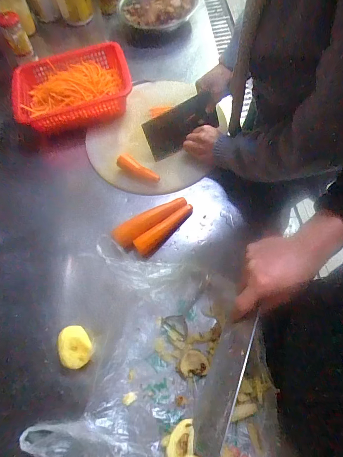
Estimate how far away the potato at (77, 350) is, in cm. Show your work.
Opposite edges: (75, 325), (75, 370)
Physical size ≈ 8.4 cm
Size in pixels = 370 - 325 = 45 px
Focal length ≈ 290 px
Distance = focal length * physical size / size in pixels = 290 * 8.4 / 45 = 54.1 cm
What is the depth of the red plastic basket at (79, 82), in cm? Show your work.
Opposite edges: (12, 106), (131, 77)
Physical size ≈ 31.7 cm
Size in pixels = sqrt((131 - 12)^2 + (106 - 77)^2) = 122 px
Distance = focal length * physical size / size in pixels = 290 * 31.7 / 122 = 75.4 cm
